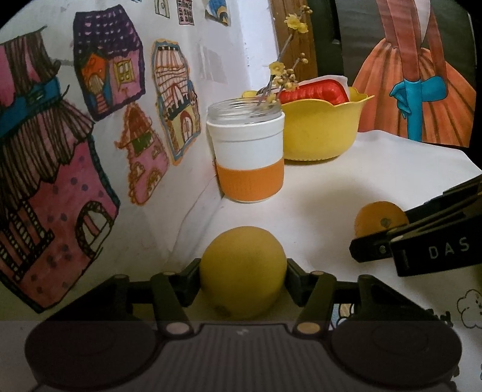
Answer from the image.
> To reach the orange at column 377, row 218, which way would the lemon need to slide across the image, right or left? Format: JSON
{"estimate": "right"}
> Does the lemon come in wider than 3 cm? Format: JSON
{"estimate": true}
